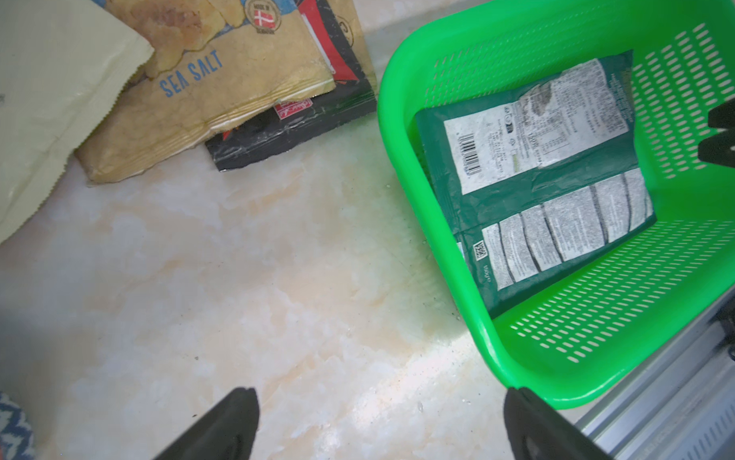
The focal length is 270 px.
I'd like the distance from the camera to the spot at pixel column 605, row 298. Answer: 235 mm
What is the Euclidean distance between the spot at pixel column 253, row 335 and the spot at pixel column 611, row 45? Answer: 450 mm
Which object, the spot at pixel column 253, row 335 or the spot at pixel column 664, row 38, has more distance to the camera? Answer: the spot at pixel column 664, row 38
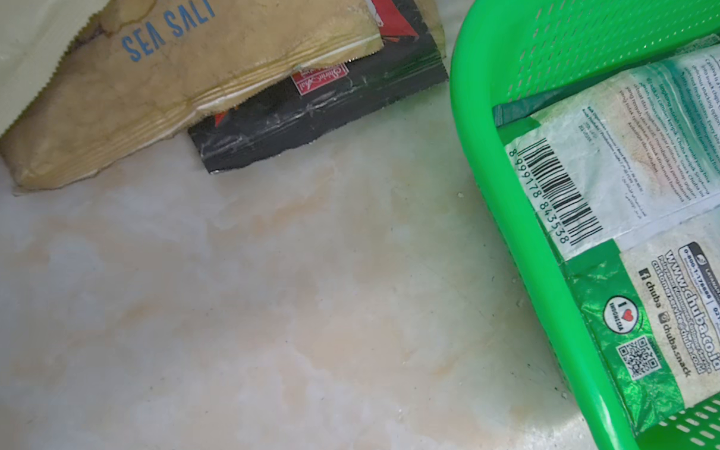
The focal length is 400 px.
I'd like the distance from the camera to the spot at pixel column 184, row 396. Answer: 230 mm
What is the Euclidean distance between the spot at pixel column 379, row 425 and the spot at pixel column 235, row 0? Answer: 238 mm
